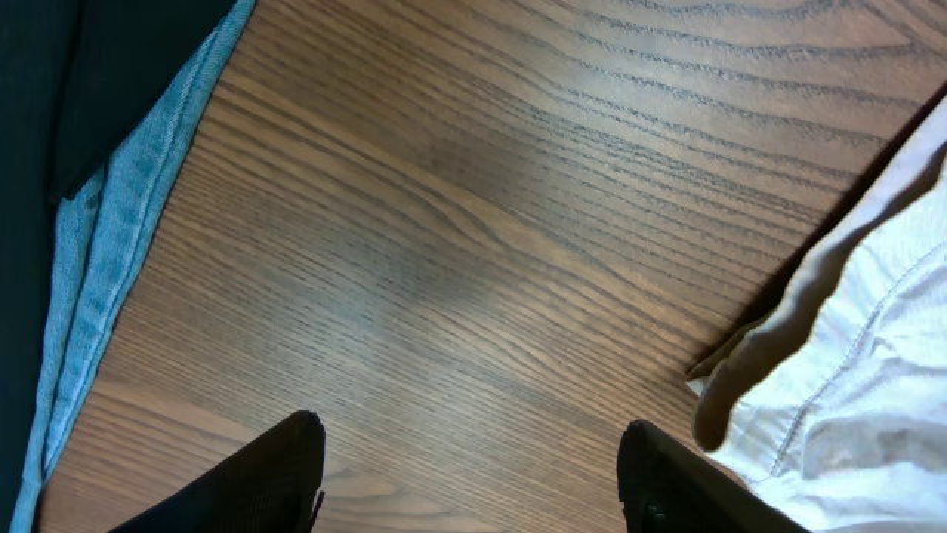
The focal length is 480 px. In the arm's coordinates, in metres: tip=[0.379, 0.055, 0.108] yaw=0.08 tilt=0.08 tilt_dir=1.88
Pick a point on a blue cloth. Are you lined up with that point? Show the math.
Blue cloth: pixel (107, 221)
Spot straight below the gripper: (479, 247)
Offset right in the picture ~ -0.154 m
Offset up in the picture ~ 0.011 m
Picture right, in the arm's axes = (cos(yaw), sin(yaw)) = (cos(0.08), sin(0.08)) = (0.997, 0.080)
Picture up, in the arm's axes = (-sin(yaw), cos(yaw)) = (-0.080, 0.997)
Move = offset right * picture right + offset up * picture up = -0.154 * (0.997, 0.080) + 0.011 * (-0.080, 0.997) = (-0.154, -0.001) m
New position = tip + move = (0.379, 0.055) + (-0.154, -0.001) = (0.225, 0.054) m
Distance to move = sqrt((-0.154)**2 + (-0.001)**2) = 0.154 m
Lined up (within 0.02 m)? 0.154 >= 0.02, so no
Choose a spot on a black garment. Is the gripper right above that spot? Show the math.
Black garment: pixel (93, 52)
Spot straight below the gripper: (479, 247)
Offset right in the picture ~ -0.133 m
Offset up in the picture ~ 0.075 m
Picture right, in the arm's axes = (cos(yaw), sin(yaw)) = (cos(0.08), sin(0.08)) = (0.997, 0.080)
Picture up, in the arm's axes = (-sin(yaw), cos(yaw)) = (-0.080, 0.997)
Move = offset right * picture right + offset up * picture up = -0.133 * (0.997, 0.080) + 0.075 * (-0.080, 0.997) = (-0.139, 0.064) m
New position = tip + move = (0.379, 0.055) + (-0.139, 0.064) = (0.240, 0.119) m
Distance to move = sqrt((-0.139)**2 + 0.064**2) = 0.153 m
Lined up (within 0.02 m)? 0.153 >= 0.02, so no
